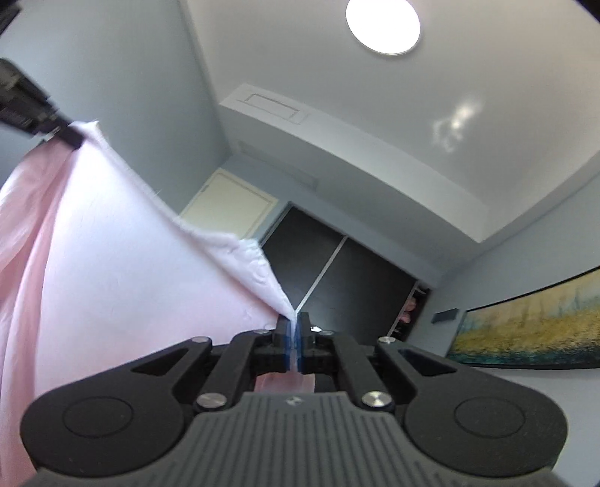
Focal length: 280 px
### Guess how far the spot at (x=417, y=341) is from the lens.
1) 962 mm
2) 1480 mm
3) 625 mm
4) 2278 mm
4)

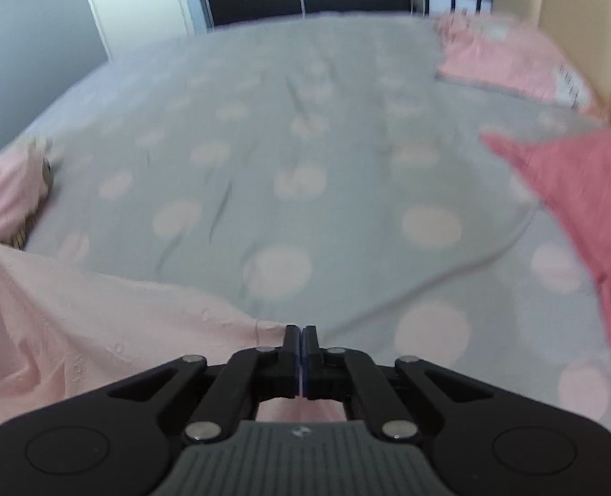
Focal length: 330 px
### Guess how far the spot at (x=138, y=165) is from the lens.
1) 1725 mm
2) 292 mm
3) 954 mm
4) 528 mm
4)

